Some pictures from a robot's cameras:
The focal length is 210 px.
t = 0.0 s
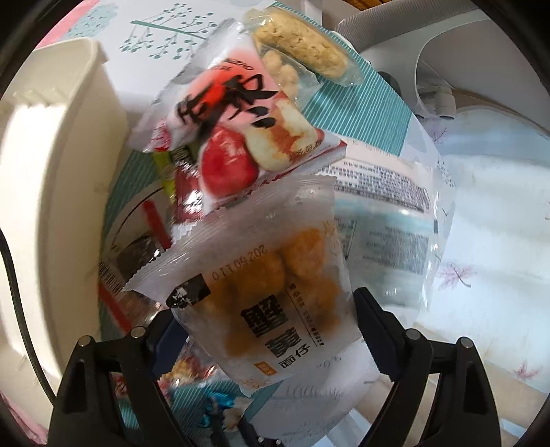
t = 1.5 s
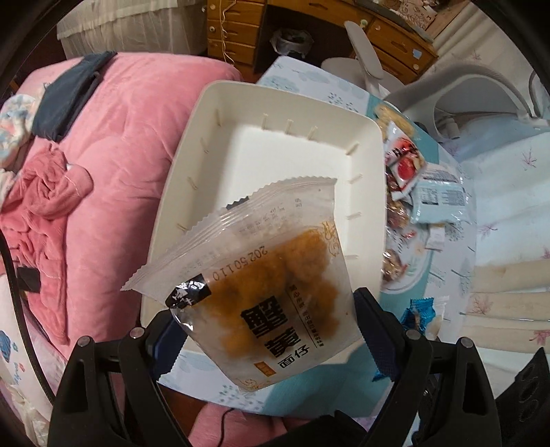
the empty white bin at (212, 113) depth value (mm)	260
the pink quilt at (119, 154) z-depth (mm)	395
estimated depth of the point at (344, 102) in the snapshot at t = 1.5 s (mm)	353
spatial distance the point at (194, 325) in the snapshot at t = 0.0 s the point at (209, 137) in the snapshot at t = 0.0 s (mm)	86
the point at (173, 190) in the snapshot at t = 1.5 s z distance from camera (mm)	205
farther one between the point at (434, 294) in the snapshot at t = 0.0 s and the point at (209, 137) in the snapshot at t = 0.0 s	point at (434, 294) in the snapshot at t = 0.0 s
